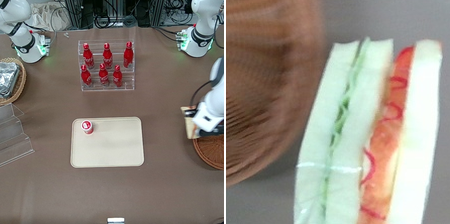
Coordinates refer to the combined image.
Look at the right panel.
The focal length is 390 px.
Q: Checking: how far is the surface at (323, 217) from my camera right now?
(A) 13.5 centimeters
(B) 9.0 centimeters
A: A
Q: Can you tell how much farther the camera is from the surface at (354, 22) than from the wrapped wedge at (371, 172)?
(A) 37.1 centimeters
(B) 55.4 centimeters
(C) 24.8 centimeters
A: C
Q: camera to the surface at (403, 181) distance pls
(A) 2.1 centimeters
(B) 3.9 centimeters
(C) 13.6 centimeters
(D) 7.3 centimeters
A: C
